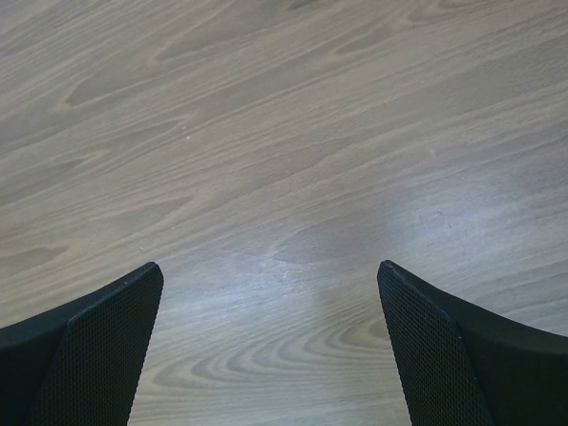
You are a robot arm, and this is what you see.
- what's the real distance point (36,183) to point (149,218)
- 14.3 centimetres
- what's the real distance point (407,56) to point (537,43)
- 8.4 centimetres
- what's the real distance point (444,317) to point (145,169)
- 29.7 centimetres
